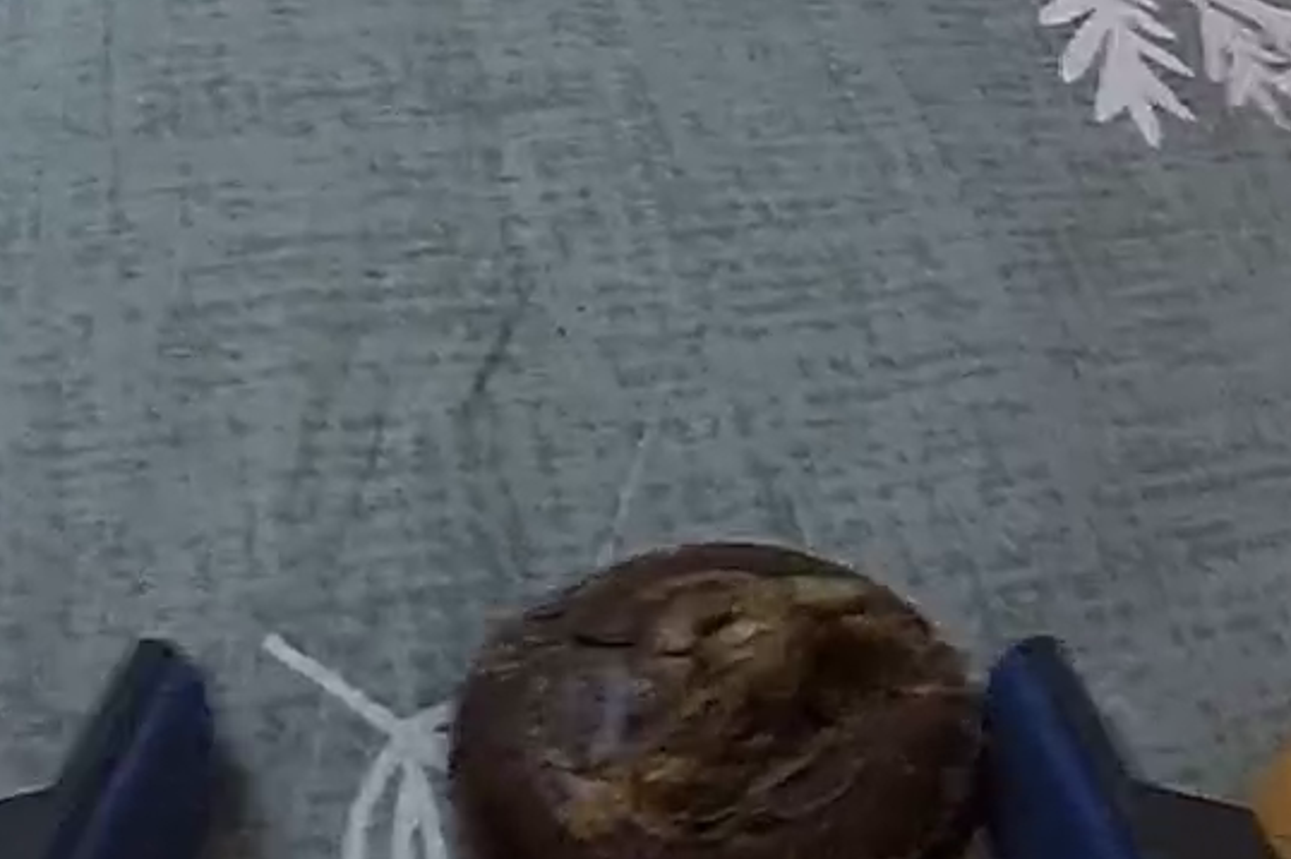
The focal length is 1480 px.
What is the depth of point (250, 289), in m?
0.154
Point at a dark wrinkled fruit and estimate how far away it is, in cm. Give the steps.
Location: (718, 757)
Edge pixels: (451, 728), (975, 809)
Apparent span = sqrt((975 - 451)^2 + (809 - 728)^2) = 530 px
Physical span: about 4.0 cm
Distance = focal length * physical span / apparent span = 1480 * 4.0 / 530 = 11.2 cm
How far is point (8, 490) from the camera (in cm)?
13.5
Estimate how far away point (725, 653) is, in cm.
10.7
